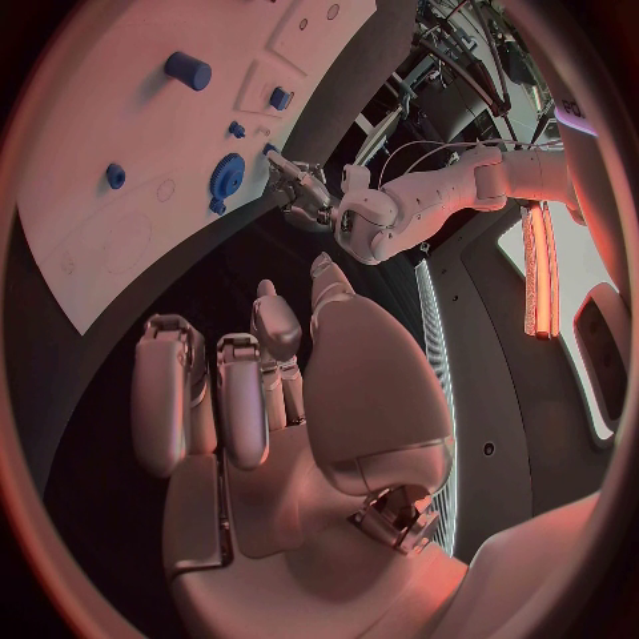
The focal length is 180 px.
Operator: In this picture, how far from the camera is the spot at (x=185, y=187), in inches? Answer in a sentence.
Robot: In this image, the depth of the spot at (x=185, y=187) is roughly 7 inches.
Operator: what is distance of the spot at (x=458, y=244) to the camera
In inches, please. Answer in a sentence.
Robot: Relative to the camera, the spot at (x=458, y=244) sits at a depth of 80 inches.
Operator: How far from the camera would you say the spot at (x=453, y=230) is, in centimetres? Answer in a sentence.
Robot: The spot at (x=453, y=230) is at a depth of 220 centimetres.
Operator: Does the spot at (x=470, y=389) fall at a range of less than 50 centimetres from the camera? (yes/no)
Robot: no
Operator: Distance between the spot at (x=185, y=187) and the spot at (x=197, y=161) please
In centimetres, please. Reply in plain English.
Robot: Straight-line distance, the spot at (x=185, y=187) to the spot at (x=197, y=161): 3 centimetres.
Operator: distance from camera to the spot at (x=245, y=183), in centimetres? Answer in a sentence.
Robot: Relative to the camera, the spot at (x=245, y=183) sits at a depth of 29 centimetres.
